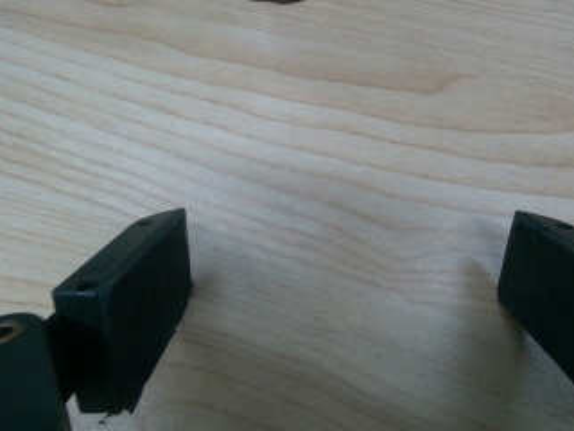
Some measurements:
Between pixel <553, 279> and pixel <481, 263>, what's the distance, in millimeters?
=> 32 mm
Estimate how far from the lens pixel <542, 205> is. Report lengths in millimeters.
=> 110 mm
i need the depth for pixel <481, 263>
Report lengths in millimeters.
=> 103 mm
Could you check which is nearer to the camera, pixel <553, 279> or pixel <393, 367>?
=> pixel <553, 279>
